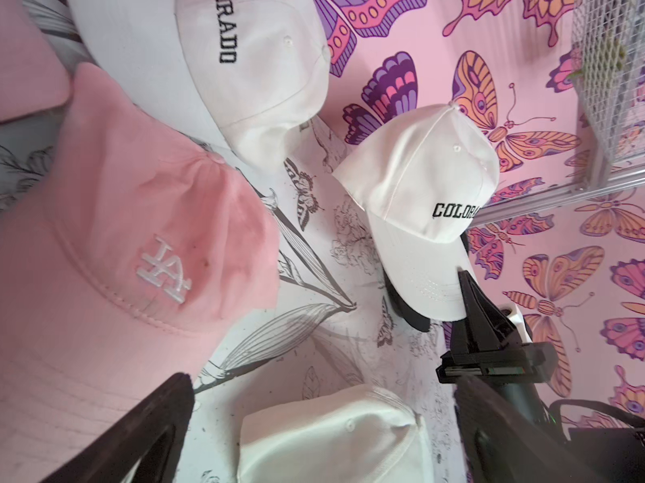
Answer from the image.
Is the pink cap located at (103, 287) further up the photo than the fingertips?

yes

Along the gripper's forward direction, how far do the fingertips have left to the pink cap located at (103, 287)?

4.5 centimetres

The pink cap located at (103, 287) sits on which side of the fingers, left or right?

left

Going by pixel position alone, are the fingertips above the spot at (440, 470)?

yes

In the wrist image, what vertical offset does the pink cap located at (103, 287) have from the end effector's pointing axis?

0.8 centimetres up

